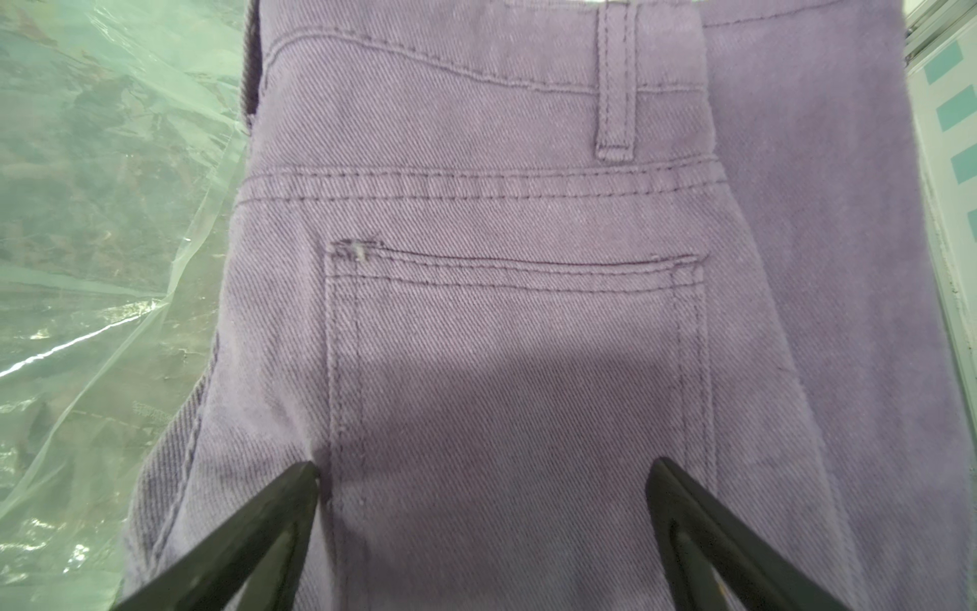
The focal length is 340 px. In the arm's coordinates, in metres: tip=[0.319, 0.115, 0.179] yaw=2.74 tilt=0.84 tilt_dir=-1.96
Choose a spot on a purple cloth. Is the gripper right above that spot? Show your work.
Purple cloth: at (504, 312)
Going straight down, the gripper lands at: (483, 486)
Error right in the picture: about 0.007 m
Error up in the picture: about 0.050 m
Picture right, in the arm's axes = (cos(yaw), sin(yaw)) = (cos(2.74), sin(2.74)) = (-0.920, 0.391)
Picture up, in the arm's axes = (-sin(yaw), cos(yaw)) = (-0.391, -0.920)
Move = error right * picture right + error up * picture up = 0.007 * (-0.920, 0.391) + 0.050 * (-0.391, -0.920) = (-0.026, -0.043) m
Goal = tip + move = (0.319, 0.115) + (-0.026, -0.043) = (0.293, 0.072) m
Distance to move = sqrt((-0.026)^2 + (-0.043)^2) = 0.050 m
Lined up (within 0.02 m)? 0.050 >= 0.02, so no
